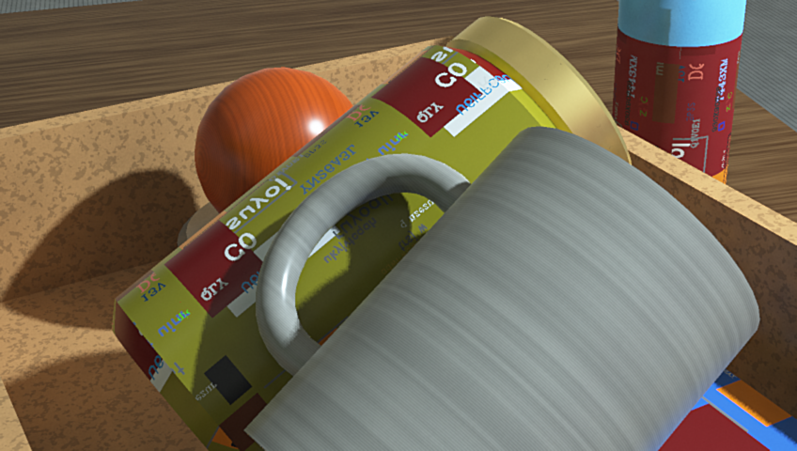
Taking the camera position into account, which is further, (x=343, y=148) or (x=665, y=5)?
(x=665, y=5)

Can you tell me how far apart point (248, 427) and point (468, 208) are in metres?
0.068

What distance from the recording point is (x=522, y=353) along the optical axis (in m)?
0.238

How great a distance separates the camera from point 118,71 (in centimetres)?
75.5

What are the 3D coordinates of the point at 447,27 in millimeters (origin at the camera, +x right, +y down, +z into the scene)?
(34, -135, 814)

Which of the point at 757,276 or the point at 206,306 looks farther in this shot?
the point at 757,276

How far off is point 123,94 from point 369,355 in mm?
511

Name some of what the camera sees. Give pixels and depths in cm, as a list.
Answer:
- mug (507,311): 24.1 cm

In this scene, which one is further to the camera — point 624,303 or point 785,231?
point 785,231

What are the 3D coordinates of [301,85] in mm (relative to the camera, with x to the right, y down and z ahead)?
(-36, -52, 443)

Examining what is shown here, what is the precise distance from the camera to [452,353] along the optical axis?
0.239m

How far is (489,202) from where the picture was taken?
0.259 meters

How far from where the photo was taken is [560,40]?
2.572 feet

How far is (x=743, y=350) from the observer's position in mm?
418

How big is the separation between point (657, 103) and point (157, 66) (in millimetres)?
372

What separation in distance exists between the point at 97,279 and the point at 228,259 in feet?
0.740

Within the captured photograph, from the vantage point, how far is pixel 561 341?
23.9 centimetres

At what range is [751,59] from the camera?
2976 mm
